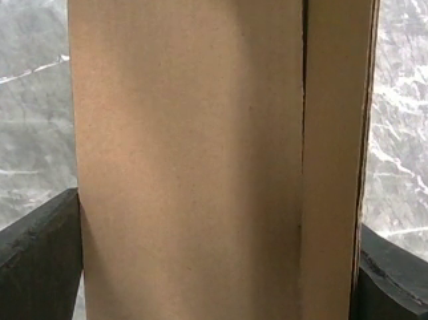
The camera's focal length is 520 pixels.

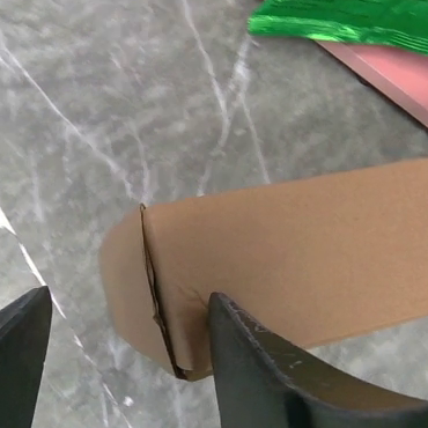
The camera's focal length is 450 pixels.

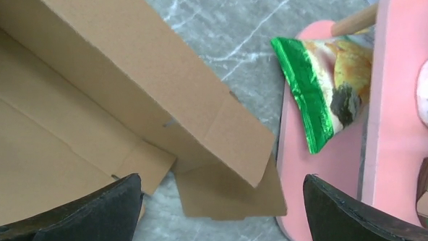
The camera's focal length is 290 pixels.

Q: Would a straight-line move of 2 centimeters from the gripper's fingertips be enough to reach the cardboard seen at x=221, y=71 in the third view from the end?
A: no
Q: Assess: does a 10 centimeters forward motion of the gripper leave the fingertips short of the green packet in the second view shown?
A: yes
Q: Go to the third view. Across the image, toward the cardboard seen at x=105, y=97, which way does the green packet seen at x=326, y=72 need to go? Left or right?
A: left
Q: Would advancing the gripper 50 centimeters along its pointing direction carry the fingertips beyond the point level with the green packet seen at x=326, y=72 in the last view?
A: yes
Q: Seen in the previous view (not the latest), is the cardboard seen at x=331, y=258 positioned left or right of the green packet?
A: left
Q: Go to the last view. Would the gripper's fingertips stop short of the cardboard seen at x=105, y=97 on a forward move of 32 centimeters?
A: no
